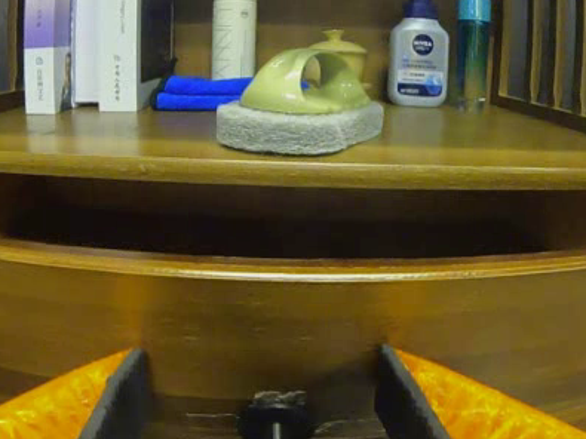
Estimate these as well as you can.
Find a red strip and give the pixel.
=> I can't spot any red strip.
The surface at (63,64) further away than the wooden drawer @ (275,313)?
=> Yep
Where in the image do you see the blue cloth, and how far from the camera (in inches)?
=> (198,89), 15.1 in
